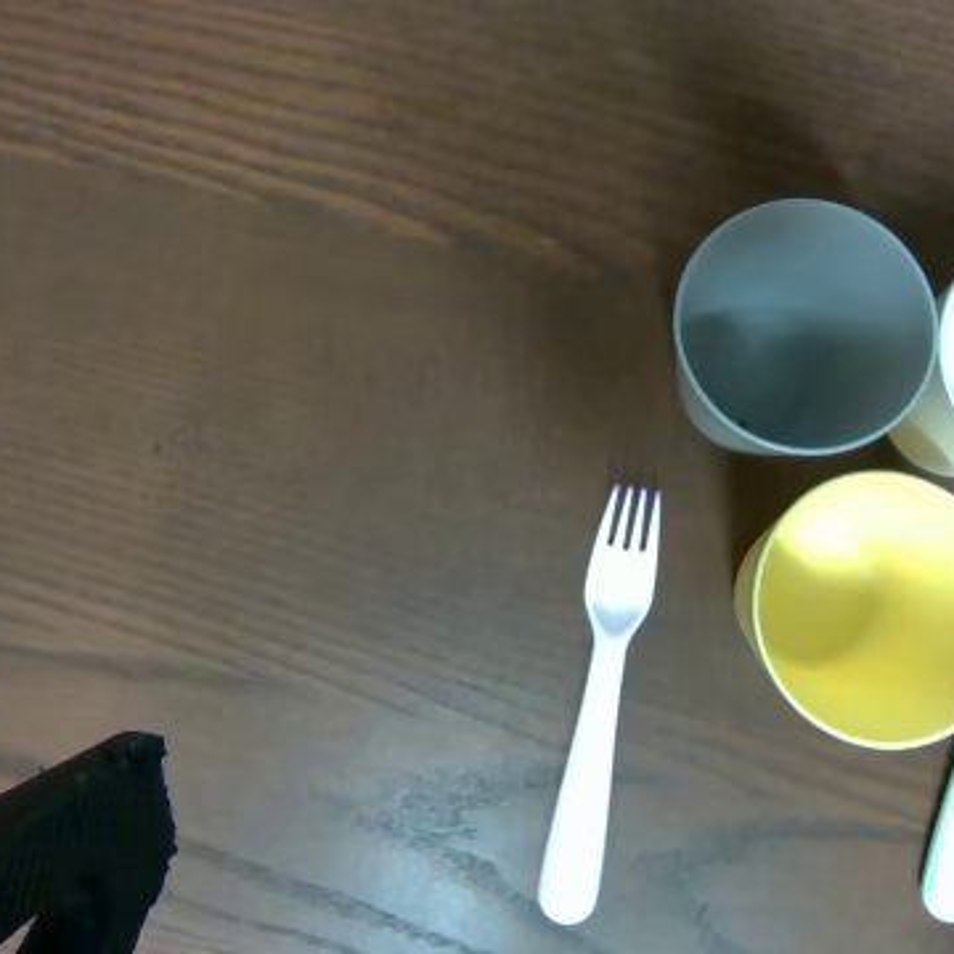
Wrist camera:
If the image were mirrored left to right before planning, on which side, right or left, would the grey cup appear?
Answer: left
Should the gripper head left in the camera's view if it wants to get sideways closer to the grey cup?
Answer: no
